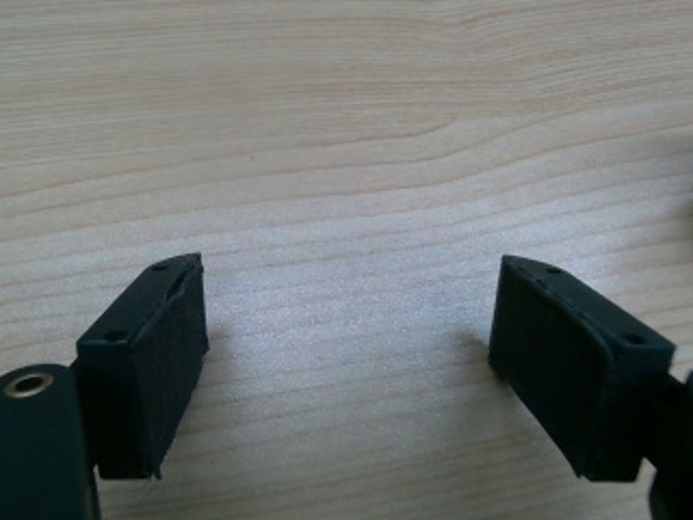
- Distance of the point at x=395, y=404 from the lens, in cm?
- about 10.4 centimetres
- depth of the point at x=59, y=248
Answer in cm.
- about 11.6 centimetres
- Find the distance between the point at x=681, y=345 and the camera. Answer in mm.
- about 116 millimetres
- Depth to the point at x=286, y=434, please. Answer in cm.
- about 9.9 centimetres
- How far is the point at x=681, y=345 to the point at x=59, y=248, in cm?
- about 15.4 centimetres
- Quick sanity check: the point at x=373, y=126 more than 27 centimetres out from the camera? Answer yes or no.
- no
